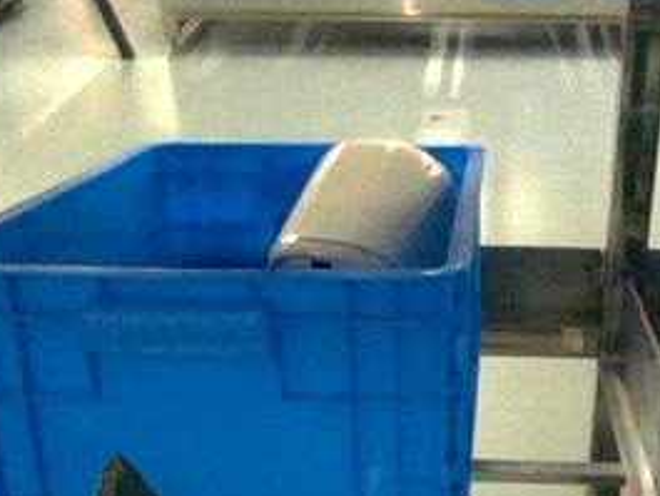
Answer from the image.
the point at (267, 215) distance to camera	99 cm
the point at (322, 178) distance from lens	88 cm
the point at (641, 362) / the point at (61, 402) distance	44 cm
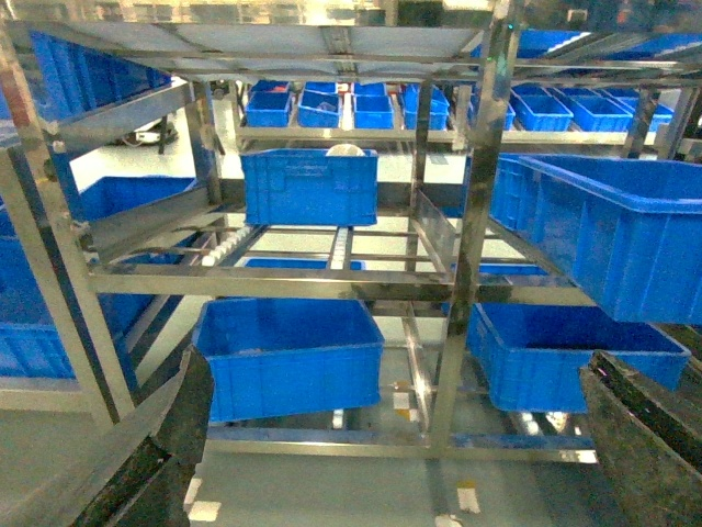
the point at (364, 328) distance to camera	118 cm
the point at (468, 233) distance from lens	69 cm
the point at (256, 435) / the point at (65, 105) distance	76 cm
